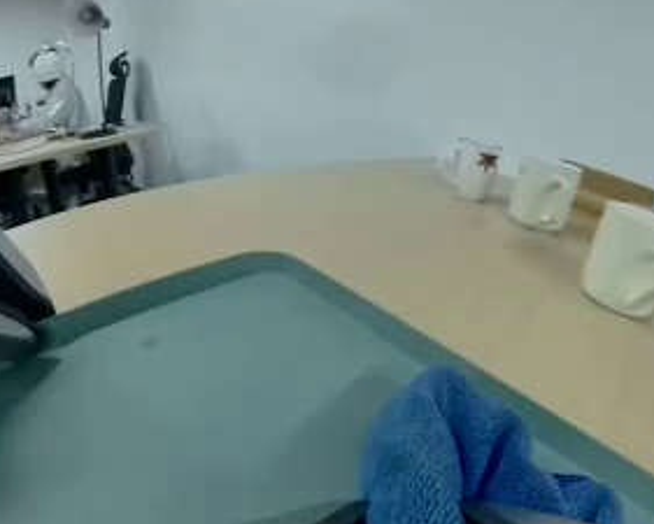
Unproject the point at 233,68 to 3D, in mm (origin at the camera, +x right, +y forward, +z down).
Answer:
(-451, 1608, -886)

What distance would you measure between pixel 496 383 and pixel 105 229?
41.7cm

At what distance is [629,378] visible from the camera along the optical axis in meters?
0.165

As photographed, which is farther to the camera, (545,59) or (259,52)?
(259,52)

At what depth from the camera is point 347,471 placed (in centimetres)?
13.1

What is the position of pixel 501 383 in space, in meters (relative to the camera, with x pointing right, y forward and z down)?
(0.088, 0.156, 0.061)

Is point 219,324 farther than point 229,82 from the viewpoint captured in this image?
No

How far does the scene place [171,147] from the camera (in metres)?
2.259

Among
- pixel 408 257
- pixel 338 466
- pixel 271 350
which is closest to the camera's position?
pixel 338 466

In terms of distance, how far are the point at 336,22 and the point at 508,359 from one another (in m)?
1.263

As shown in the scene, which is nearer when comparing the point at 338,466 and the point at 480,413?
the point at 480,413

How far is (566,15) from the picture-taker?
0.599m

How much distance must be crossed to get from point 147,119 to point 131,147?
326 millimetres

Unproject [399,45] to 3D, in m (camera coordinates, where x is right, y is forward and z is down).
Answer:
(0.177, 0.957, -0.633)

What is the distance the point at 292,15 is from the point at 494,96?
881 millimetres

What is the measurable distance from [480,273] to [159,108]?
8.396 ft

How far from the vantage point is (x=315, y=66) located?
123.3 centimetres

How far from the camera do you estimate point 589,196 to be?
518 mm

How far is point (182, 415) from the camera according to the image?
16.2cm

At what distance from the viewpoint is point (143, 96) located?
2.443 metres

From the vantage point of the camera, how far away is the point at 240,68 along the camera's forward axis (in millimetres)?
1570

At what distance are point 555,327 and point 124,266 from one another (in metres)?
0.359

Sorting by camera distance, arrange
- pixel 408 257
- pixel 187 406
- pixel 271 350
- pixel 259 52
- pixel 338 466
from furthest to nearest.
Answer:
pixel 259 52 > pixel 408 257 > pixel 271 350 > pixel 187 406 > pixel 338 466
